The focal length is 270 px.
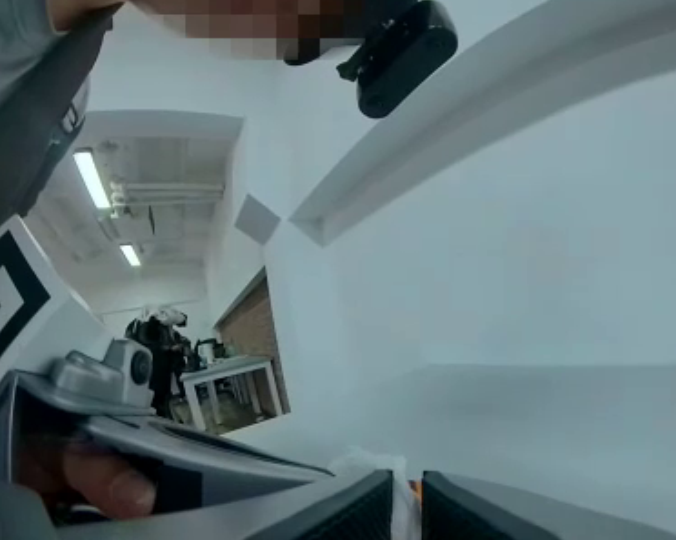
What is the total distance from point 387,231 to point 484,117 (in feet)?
1.599

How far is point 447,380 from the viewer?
23.27 inches

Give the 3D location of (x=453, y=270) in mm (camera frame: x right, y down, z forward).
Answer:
(321, -9, 733)

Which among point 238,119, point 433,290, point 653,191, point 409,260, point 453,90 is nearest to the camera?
point 653,191

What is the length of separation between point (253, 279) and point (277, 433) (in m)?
1.941

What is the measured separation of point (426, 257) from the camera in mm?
827

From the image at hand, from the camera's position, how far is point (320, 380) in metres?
1.253

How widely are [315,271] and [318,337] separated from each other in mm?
320

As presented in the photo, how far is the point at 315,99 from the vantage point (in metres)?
1.152

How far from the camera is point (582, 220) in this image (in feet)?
1.397

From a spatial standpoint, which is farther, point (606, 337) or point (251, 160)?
point (251, 160)

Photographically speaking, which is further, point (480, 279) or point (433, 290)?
point (433, 290)

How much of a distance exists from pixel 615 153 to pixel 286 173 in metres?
1.341

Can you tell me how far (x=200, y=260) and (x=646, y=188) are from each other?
7229 mm

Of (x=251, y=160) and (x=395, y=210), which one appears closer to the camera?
(x=395, y=210)

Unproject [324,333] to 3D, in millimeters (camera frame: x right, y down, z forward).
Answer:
(-72, 303, 1322)

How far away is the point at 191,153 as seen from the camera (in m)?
3.308

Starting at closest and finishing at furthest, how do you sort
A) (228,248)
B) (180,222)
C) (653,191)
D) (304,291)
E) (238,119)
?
(653,191), (304,291), (238,119), (228,248), (180,222)

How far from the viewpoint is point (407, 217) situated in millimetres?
896

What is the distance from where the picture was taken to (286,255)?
4.465 feet

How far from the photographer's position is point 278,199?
4.607ft

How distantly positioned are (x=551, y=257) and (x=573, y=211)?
0.110m

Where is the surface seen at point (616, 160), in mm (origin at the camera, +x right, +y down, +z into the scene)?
(511, -256, 360)
